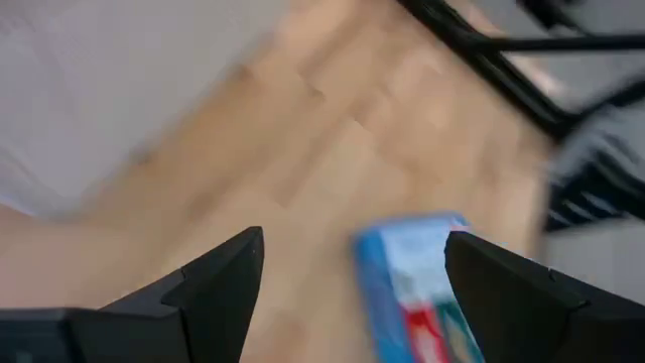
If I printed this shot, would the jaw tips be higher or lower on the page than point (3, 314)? higher
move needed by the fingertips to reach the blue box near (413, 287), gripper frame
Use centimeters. right 7.0 / down 13.4 / forward 15.1
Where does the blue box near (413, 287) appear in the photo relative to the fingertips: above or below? below
